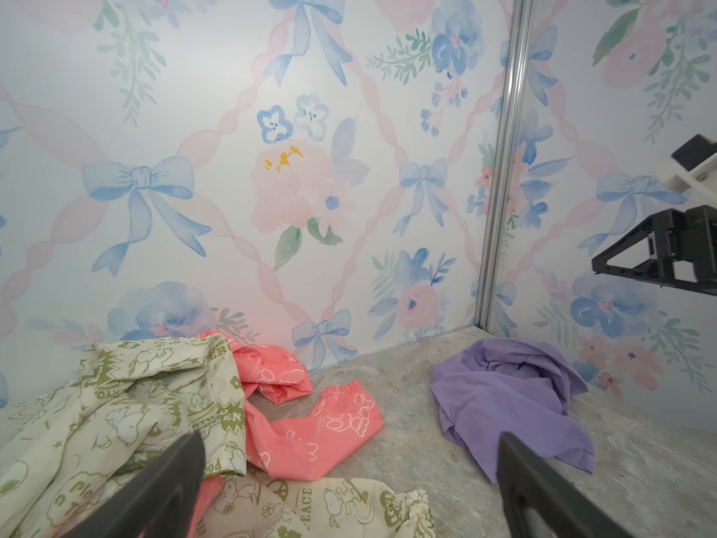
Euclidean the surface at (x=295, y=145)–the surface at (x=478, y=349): 51 cm
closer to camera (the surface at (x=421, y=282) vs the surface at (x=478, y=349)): the surface at (x=478, y=349)
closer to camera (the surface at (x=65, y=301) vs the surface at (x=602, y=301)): the surface at (x=65, y=301)
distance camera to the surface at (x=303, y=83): 54 cm
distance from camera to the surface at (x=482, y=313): 90 cm
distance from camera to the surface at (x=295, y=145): 56 cm
